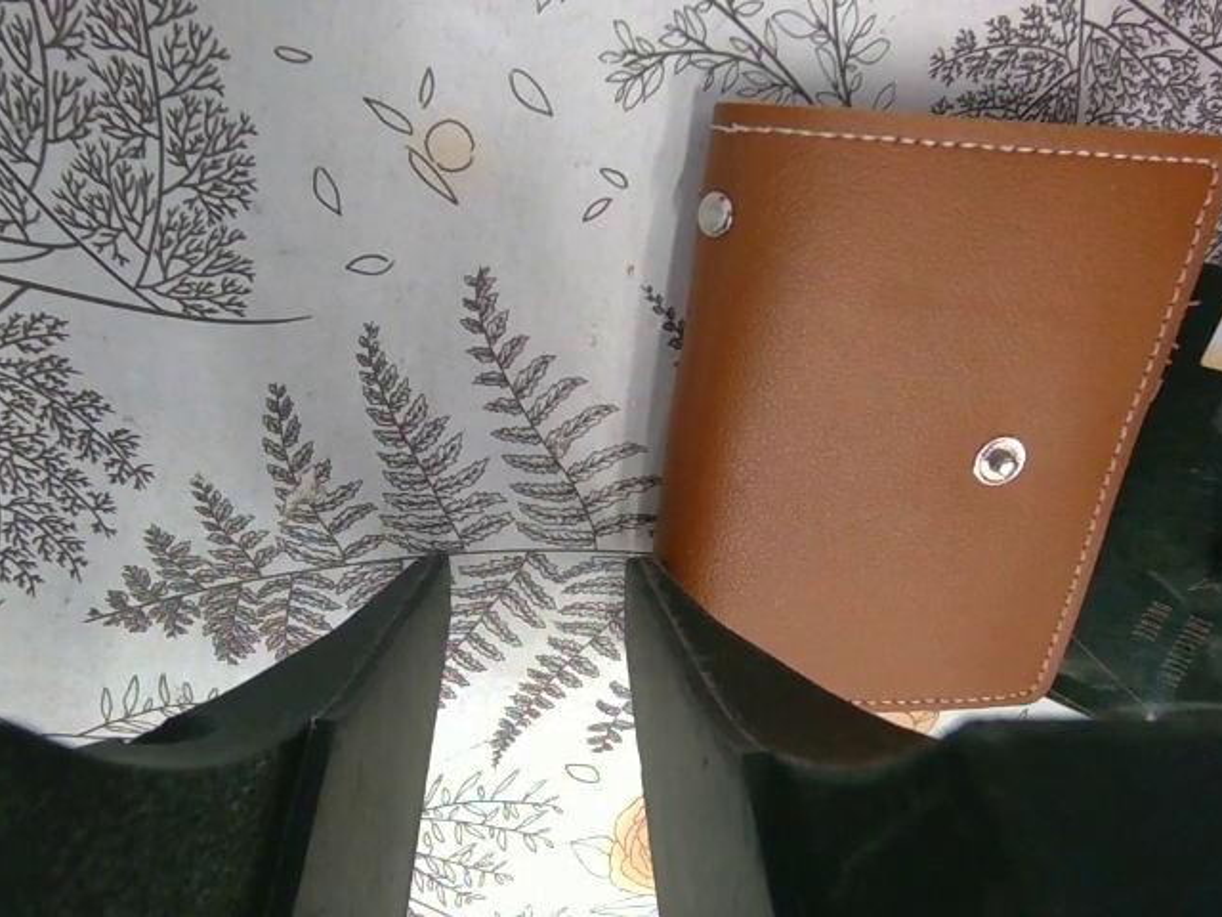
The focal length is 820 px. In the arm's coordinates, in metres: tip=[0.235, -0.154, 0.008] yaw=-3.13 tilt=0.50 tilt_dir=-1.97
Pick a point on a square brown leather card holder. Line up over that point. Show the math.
Square brown leather card holder: pixel (948, 262)
Going straight down, the gripper lands at: (533, 557)
Error right in the image ≈ 0.059 m
Error up in the image ≈ 0.056 m
Image right, in the arm's axes = (cos(yaw), sin(yaw)) = (cos(-3.13), sin(-3.13)) = (-1.000, -0.012)
Image up, in the arm's axes = (-sin(yaw), cos(yaw)) = (0.012, -1.000)
Move = error right × image right + error up × image up = 0.059 × (-1.000, -0.012) + 0.056 × (0.012, -1.000) = (-0.058, -0.057) m
Goal = tip + move = (0.235, -0.154) + (-0.058, -0.057) = (0.177, -0.211) m
Distance to move = √((-0.058)² + (-0.057)²) = 0.081 m
Lined up already (within 0.02 m)? 0.081 ≥ 0.02, so no
